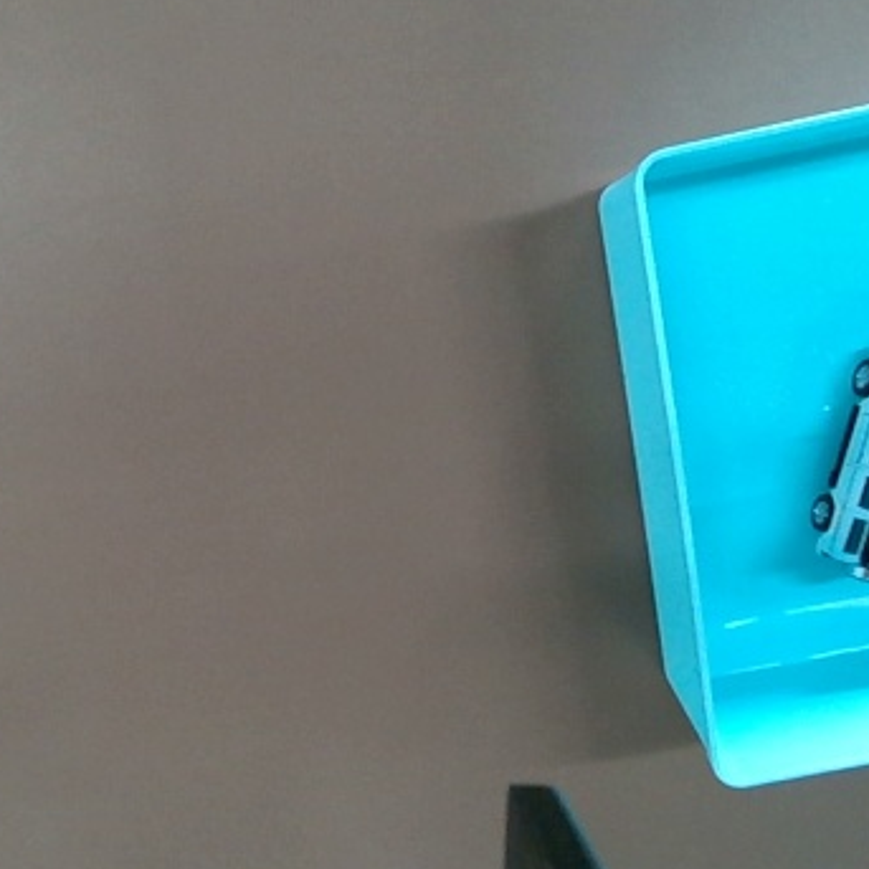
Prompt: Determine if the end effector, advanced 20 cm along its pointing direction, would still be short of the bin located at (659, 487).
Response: Yes

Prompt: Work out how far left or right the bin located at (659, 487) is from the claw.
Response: Right: 20.2 cm

